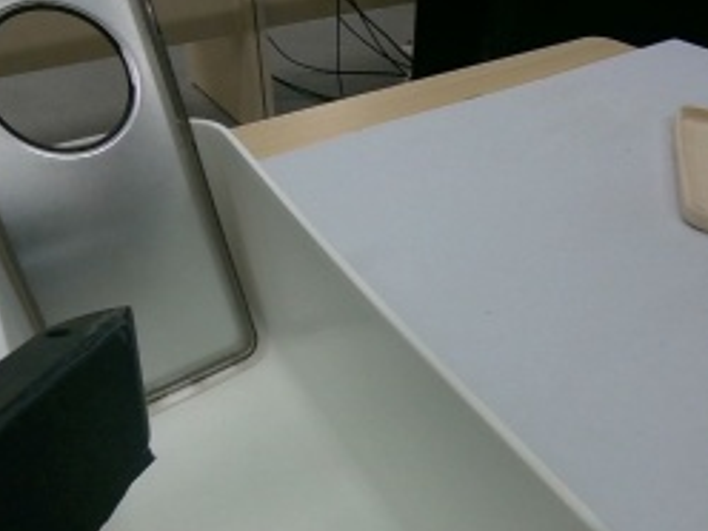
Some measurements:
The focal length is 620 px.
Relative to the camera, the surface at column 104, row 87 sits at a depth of 2.31 m.
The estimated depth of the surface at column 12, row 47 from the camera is 1.49 m.
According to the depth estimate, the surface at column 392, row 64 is 2.16 m from the camera.
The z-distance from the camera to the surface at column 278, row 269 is 0.24 m.
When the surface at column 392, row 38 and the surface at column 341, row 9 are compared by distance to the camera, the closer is the surface at column 341, row 9.
